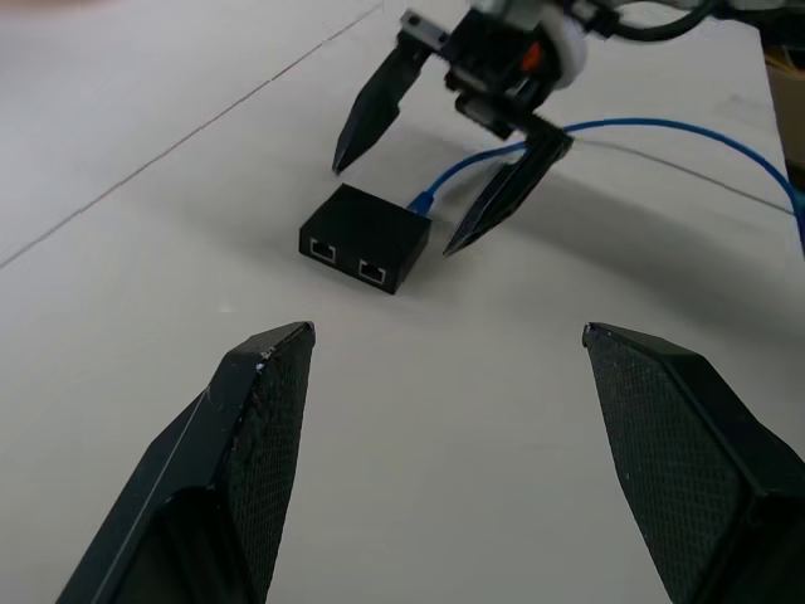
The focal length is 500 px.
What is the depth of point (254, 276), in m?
0.251
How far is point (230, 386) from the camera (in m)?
0.069
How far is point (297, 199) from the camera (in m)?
0.291
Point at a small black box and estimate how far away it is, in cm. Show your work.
Pixel: (359, 233)
Opposite edges: (314, 213), (415, 259)
Size in the image = √((415 - 314)² + (259 - 213)²) = 111 px
Physical size ≈ 5.8 cm
Depth = focal length · physical size / size in the image = 500 · 5.8 / 111 = 26.1 cm
